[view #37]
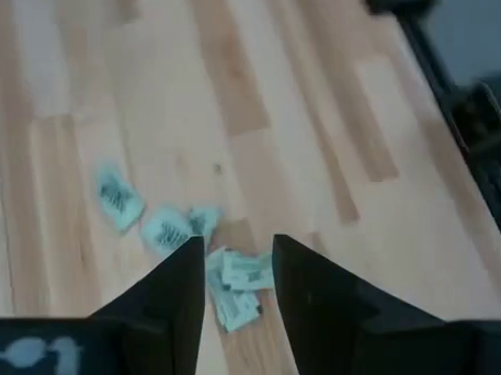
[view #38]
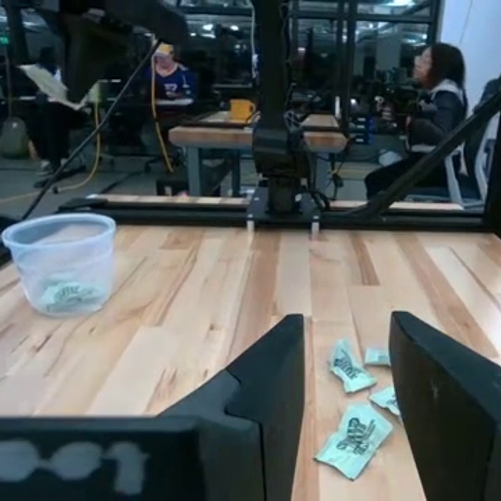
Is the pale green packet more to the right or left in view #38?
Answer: right
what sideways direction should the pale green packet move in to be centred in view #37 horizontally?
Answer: right
